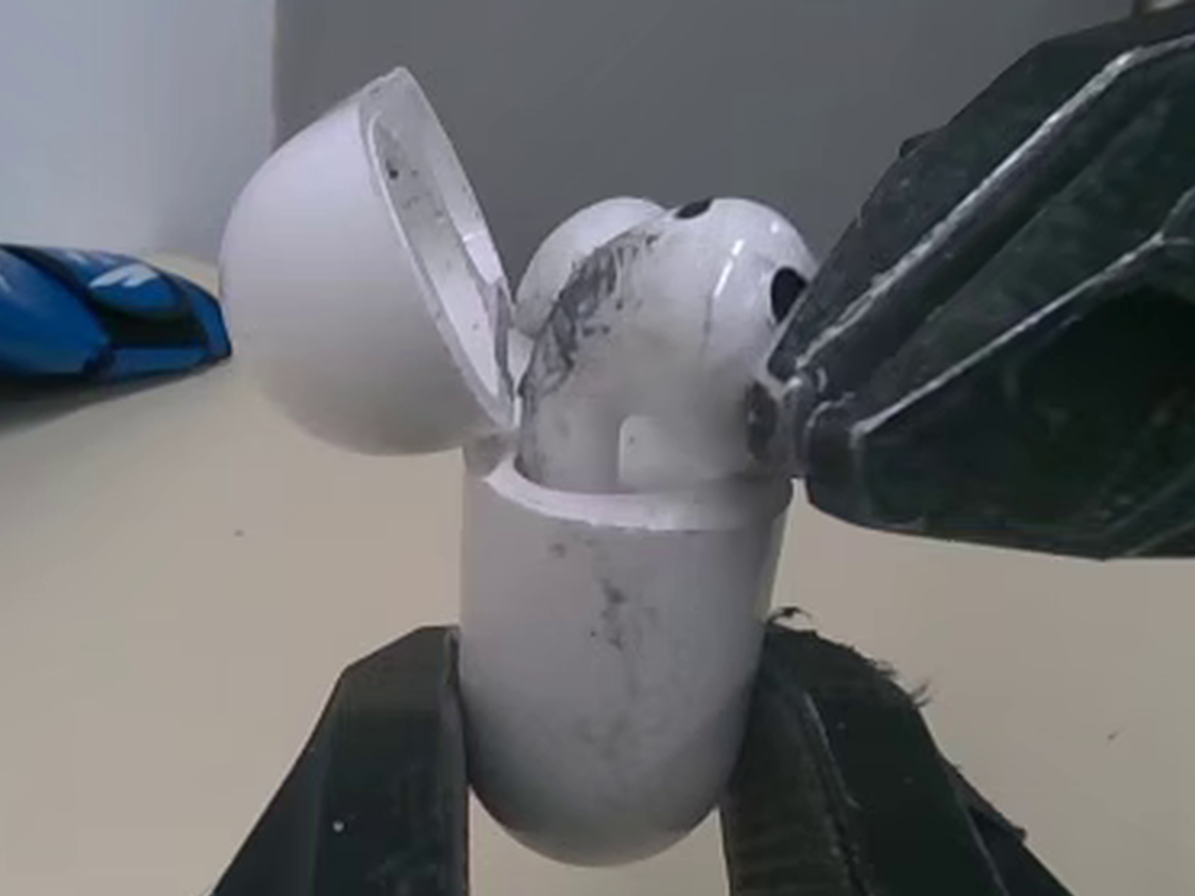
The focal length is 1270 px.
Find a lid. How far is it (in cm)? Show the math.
Location: (364, 268)
Endpoints: (303, 131), (426, 452)
Size in pixels = √((426 - 303)² + (452 - 131)²) = 344 px
True size ≈ 2.0 cm
Distance from the camera = focal length × true size / size in pixels = 1270 × 2.0 / 344 = 7.4 cm
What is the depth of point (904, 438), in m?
0.065
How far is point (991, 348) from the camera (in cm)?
6.5
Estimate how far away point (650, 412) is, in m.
0.073
